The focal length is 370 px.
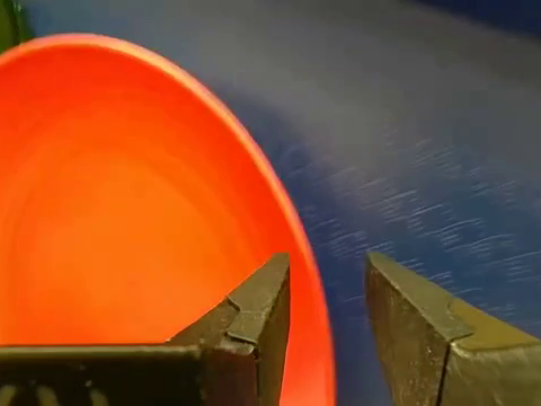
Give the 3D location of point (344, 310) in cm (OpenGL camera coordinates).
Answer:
(3.2, -4.6, -15.4)

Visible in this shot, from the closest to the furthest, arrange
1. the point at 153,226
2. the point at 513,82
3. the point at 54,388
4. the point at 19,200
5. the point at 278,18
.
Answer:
the point at 54,388 → the point at 513,82 → the point at 278,18 → the point at 153,226 → the point at 19,200

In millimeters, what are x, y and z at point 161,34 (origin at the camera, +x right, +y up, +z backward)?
(-55, 86, -190)

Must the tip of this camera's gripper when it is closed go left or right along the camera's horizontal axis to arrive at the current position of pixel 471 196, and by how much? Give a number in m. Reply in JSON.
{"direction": "right", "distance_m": 0.057}

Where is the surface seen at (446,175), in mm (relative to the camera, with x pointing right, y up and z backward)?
(67, 11, -135)

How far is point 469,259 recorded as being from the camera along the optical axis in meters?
0.133

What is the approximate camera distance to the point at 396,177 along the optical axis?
0.143 m

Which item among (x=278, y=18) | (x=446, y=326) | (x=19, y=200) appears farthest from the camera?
(x=19, y=200)

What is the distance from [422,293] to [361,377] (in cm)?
9.4

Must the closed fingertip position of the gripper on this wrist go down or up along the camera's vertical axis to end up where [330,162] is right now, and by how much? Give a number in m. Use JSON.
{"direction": "up", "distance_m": 0.036}

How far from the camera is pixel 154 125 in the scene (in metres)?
0.170

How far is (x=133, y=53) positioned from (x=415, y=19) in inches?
4.55

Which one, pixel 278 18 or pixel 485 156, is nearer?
pixel 485 156

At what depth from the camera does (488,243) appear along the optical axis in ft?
0.426

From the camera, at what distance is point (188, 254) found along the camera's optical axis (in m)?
0.177

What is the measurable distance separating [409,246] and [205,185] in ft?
0.299

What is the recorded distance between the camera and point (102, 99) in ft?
0.578

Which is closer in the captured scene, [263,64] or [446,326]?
[446,326]

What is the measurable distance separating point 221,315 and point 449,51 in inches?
4.95

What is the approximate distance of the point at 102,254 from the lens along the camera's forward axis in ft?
0.649

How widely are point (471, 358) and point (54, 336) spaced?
0.223 metres

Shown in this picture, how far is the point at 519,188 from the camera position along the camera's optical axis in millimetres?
125

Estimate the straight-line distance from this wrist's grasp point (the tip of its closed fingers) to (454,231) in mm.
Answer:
59

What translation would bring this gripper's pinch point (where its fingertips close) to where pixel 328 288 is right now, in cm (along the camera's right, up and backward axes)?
(0.7, -1.8, -5.0)

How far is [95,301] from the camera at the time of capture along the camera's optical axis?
0.660ft

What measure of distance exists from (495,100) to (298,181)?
0.082 m
